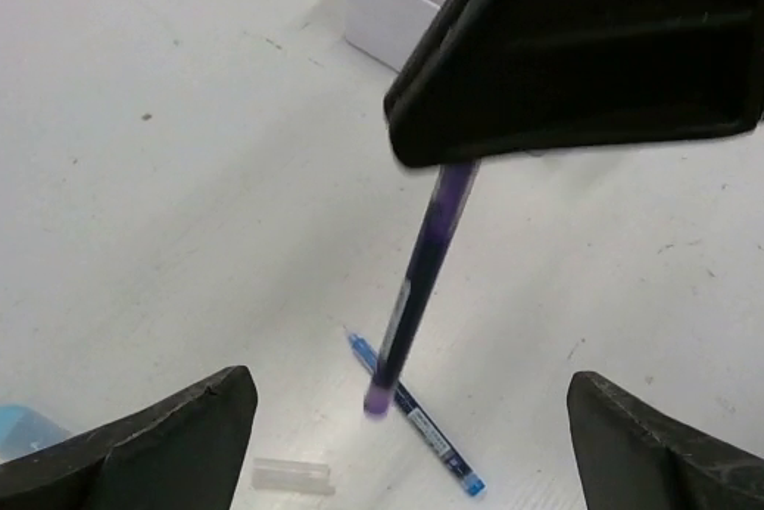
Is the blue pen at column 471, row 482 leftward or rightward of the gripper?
right
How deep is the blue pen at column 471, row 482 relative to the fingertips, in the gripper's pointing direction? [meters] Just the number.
0.050
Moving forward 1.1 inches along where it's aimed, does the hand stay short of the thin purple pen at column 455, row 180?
yes
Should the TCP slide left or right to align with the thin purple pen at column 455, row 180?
right
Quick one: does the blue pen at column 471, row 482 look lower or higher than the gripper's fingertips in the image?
lower
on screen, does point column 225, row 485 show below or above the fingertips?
below
